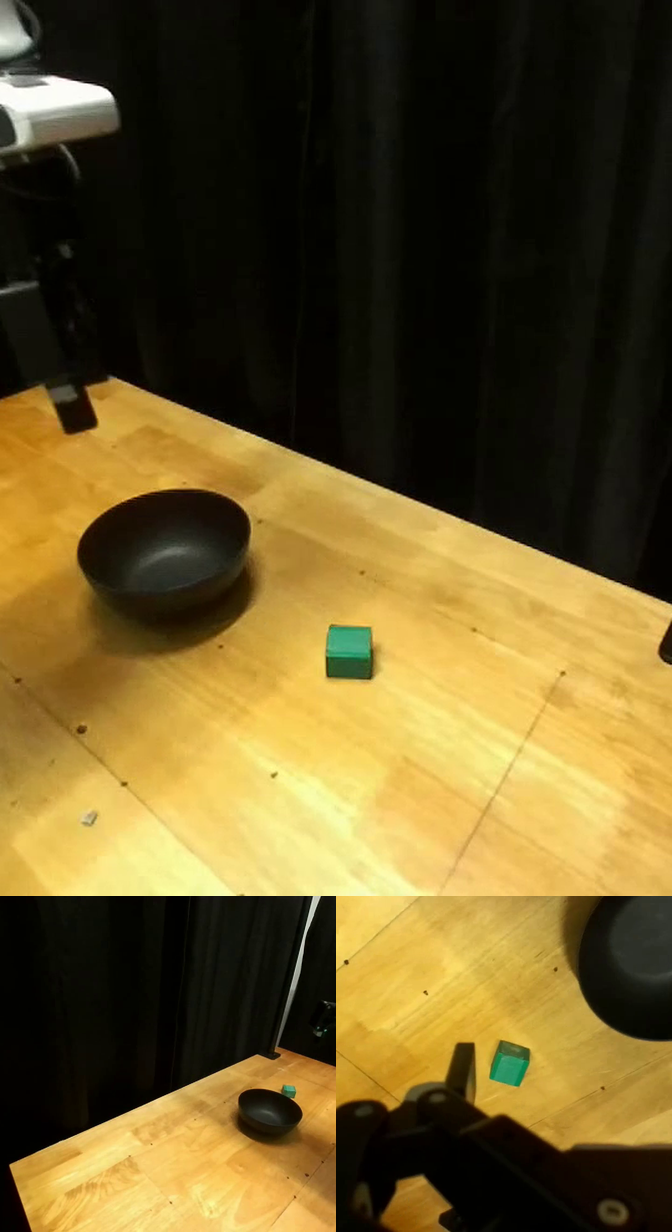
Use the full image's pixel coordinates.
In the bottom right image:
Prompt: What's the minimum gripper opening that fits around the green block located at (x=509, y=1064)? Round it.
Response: 4 centimeters wide.

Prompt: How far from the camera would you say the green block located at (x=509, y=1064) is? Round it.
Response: Around 45 centimeters.

